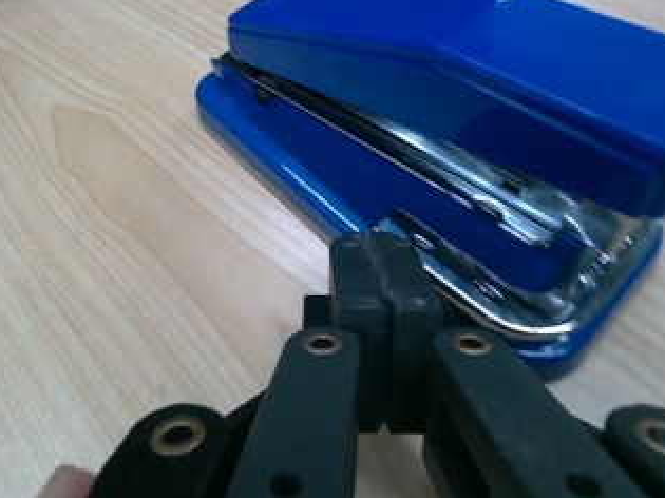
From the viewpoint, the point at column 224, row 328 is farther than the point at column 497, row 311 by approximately 1.2 inches.
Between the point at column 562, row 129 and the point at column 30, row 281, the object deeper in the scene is the point at column 30, row 281.
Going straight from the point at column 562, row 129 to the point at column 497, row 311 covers 1.4 inches.
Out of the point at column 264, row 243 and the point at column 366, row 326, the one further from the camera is the point at column 264, row 243.
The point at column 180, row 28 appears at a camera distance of 7.3 inches.
